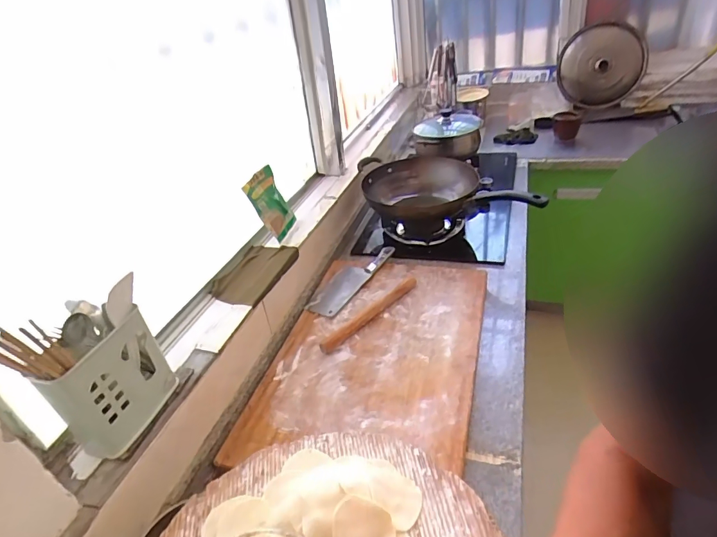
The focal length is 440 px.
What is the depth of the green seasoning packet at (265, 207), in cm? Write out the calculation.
Opposite edges: (253, 175), (288, 231)
Actual span ~ 15.8 cm
Span in the image = sqrt((288 - 253)**2 + (231 - 175)**2) = 66 px
Depth = focal length * actual span / span in the image = 440 * 15.8 / 66 = 105.3 cm
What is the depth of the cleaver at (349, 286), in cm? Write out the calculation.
Opposite edges: (387, 247), (321, 316)
Actual span ~ 23.8 cm
Span in the image = sqrt((387 - 321)**2 + (316 - 247)**2) = 95 px
Depth = focal length * actual span / span in the image = 440 * 23.8 / 95 = 110.2 cm
